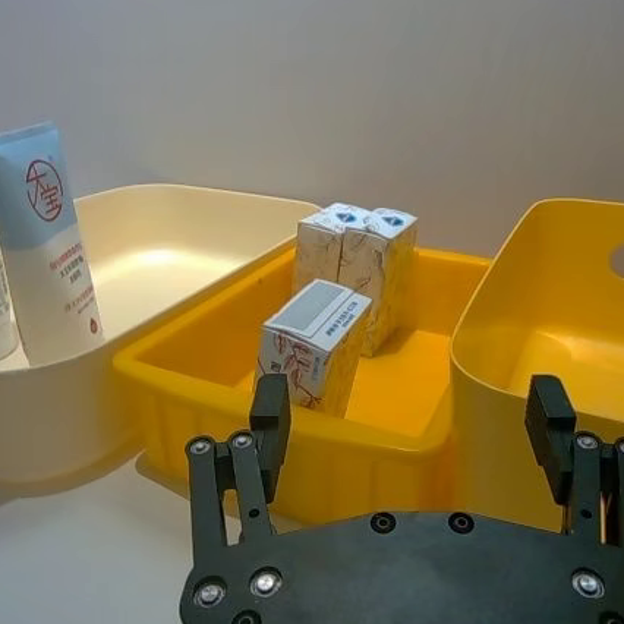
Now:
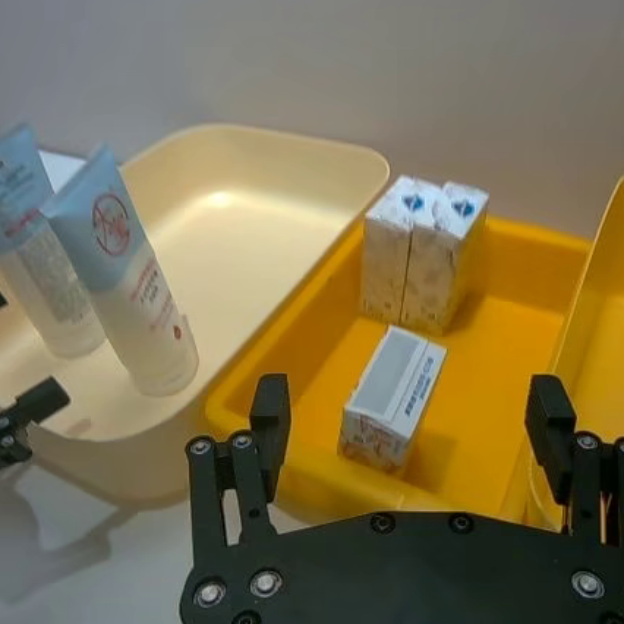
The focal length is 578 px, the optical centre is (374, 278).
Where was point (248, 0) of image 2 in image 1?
[206, 66]
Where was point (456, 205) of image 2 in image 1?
[386, 218]
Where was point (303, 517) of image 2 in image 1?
hidden
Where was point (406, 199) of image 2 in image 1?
[339, 215]
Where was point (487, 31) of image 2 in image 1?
[415, 89]
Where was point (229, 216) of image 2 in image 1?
[163, 268]
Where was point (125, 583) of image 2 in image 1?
out of view
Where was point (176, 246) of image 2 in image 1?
[104, 288]
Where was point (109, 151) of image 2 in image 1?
[55, 130]
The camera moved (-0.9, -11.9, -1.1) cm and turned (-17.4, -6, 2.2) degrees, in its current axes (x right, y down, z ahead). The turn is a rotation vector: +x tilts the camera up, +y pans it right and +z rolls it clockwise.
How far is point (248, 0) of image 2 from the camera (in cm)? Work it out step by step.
In image 1: (206, 66)
Lens distortion: small
With the camera's turn undone = (206, 66) rotated by (17.4, 6, -2.2) degrees = (234, -149)
Shift in y = -149 - 0 = -149 px
Pixels from centre = -149 - 278 = -427 px
Depth = (focal length * move down - pixels from centre * move ahead) / shift = (578 * (-11.9) - (-427) * (-1.1)) / (-149) = (-6878.2 - 469.7) / (-149) = -7347.9 / (-149) = 49.3 cm
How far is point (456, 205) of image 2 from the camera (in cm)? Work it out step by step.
In image 1: (386, 218)
Lens distortion: small
With the camera's turn undone = (386, 218) rotated by (17.4, 6, -2.2) degrees = (445, 26)
Shift in y = 26 - 205 = -179 px
Pixels from centre = 26 - 278 = -252 px
Depth = (focal length * move down - pixels from centre * move ahead) / shift = (578 * (-11.9) - (-252) * (-1.1)) / (-179) = (-6878.2 - 277.2) / (-179) = -7155.4 / (-179) = 40.0 cm
